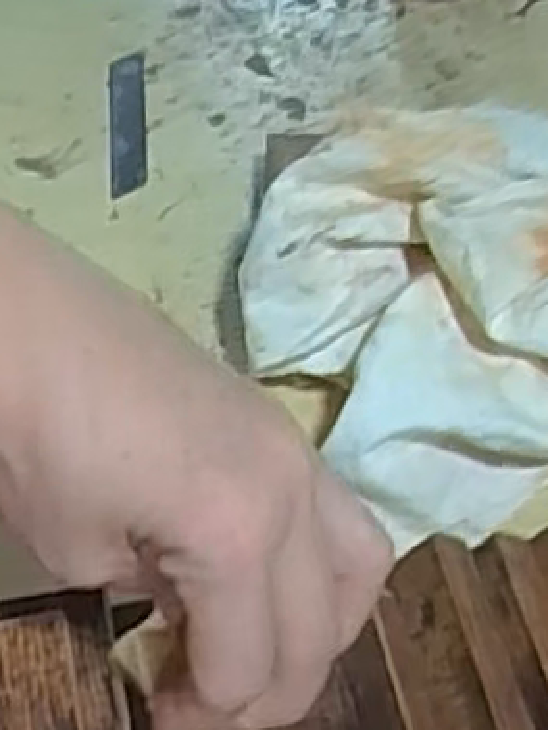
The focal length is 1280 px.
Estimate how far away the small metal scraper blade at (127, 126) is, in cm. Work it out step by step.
Edge pixels: (126, 55), (129, 194)
Actual size ≈ 6.7 cm
Apparent size = √((129 - 126)² + (194 - 55)²) = 139 px
Distance from the camera = focal length × actual size / apparent size = 1280 × 6.7 / 139 = 61.7 cm
